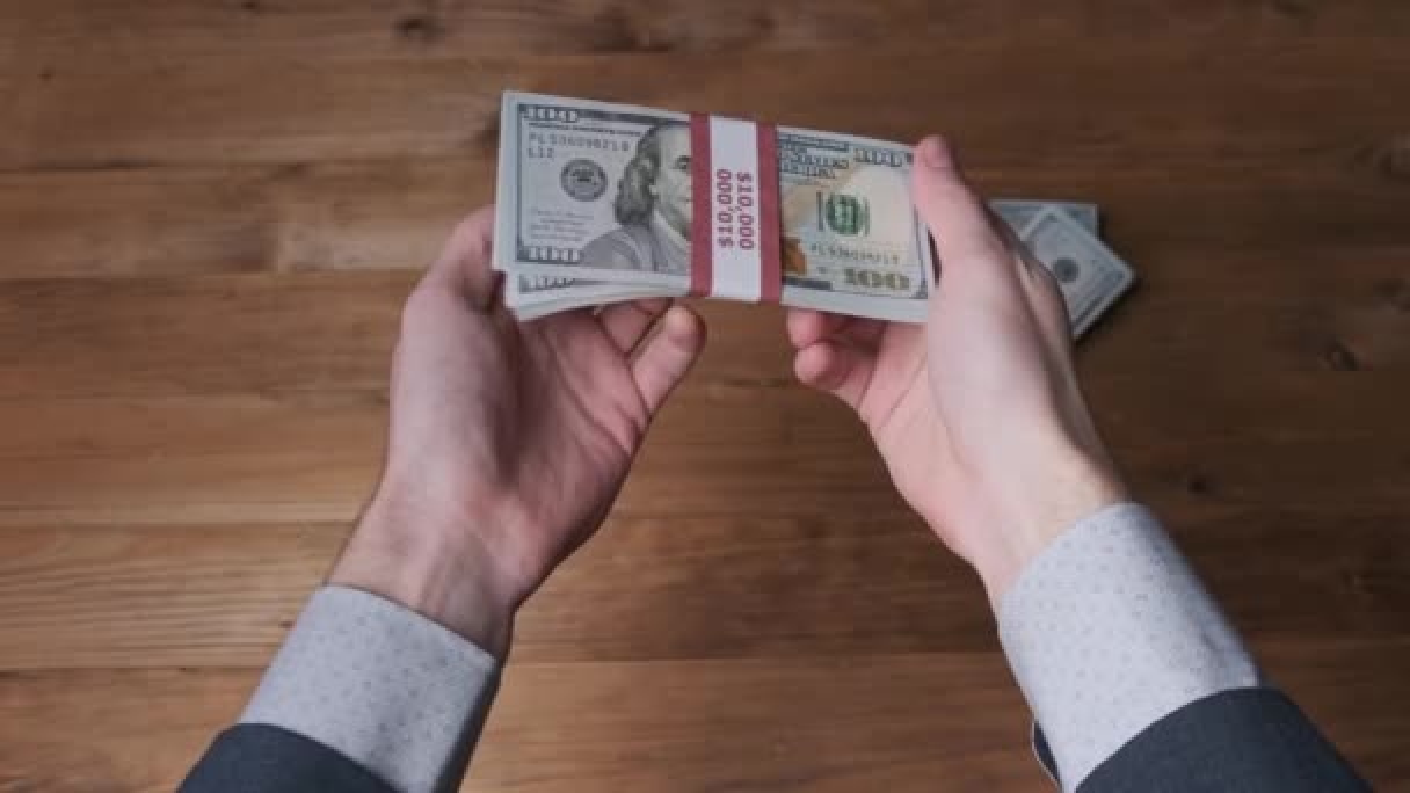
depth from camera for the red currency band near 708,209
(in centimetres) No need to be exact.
The camera is separated from the red currency band near 708,209 by 62 centimetres.
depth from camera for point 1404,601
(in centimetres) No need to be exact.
The camera is separated from point 1404,601 by 72 centimetres.
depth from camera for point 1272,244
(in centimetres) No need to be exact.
The camera is separated from point 1272,244 by 80 centimetres.
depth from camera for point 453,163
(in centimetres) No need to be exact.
The camera is separated from point 453,163 by 83 centimetres.
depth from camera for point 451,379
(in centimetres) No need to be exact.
The camera is separated from point 451,379 by 57 centimetres.
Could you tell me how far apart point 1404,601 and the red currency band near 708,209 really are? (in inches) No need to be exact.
Point 1404,601 and the red currency band near 708,209 sit about 14 inches from each other.
